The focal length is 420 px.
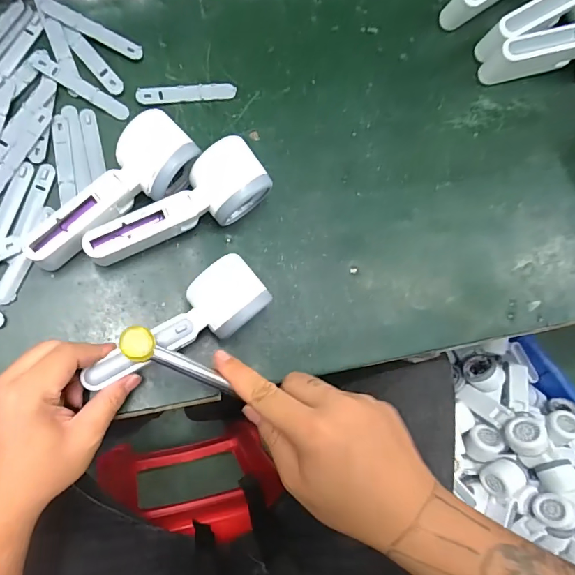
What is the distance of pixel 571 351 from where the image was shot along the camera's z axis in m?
1.517

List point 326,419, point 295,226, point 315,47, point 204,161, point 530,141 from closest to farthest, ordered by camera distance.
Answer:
point 326,419 < point 204,161 < point 295,226 < point 315,47 < point 530,141

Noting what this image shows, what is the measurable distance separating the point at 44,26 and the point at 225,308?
1.018ft

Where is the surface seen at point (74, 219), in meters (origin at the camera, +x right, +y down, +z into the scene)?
(-0.177, -0.054, 0.330)

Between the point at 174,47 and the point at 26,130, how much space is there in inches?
6.44

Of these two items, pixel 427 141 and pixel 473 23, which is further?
pixel 473 23

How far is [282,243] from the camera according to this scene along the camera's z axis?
421 mm

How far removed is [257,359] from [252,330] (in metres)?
0.028

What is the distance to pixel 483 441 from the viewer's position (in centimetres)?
79.2

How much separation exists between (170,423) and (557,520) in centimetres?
80.5

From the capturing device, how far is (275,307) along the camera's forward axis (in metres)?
0.406

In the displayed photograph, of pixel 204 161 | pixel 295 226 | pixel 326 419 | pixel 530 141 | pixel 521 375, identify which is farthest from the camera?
pixel 521 375

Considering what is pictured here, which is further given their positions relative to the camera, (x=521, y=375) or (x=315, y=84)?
(x=521, y=375)

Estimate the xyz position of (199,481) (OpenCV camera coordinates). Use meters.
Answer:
(-0.224, 0.492, 0.969)

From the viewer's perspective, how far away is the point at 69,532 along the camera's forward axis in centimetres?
34.1

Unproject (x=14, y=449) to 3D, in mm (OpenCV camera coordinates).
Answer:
(-181, 107, 237)

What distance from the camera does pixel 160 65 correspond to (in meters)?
0.422

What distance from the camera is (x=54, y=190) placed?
1.195ft

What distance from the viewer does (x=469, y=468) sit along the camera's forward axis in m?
0.809

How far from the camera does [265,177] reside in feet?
1.246

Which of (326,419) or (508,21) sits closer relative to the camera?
(326,419)

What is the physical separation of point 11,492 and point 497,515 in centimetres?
84.0

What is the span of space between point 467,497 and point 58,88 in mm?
837
